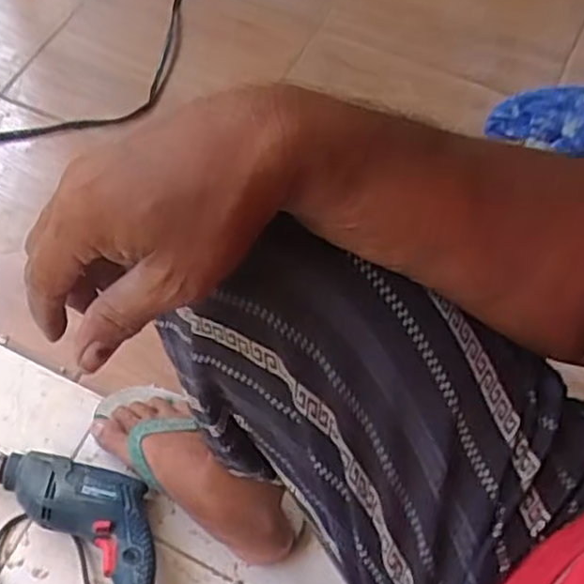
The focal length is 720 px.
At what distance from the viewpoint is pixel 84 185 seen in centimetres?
30.4

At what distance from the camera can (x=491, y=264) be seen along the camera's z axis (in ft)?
1.25

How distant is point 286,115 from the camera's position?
311 millimetres

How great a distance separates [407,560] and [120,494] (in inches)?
16.58

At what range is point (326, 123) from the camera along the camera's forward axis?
1.070ft

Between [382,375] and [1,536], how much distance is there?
56.7cm

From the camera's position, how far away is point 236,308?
0.40 metres

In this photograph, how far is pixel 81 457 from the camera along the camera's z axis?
2.689ft

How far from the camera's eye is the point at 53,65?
1.24 m

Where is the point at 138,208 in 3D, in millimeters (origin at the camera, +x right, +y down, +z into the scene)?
(-65, -34, 298)

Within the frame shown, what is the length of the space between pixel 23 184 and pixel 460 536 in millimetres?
906

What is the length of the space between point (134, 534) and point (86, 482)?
7.9cm

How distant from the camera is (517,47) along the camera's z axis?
138.6 cm

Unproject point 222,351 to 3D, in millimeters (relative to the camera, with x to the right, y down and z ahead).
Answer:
(-43, 36, 421)

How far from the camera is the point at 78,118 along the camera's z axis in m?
1.17

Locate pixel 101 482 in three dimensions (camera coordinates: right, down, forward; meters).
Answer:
(-0.209, 0.208, 0.752)

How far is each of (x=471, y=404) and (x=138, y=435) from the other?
47.6 centimetres
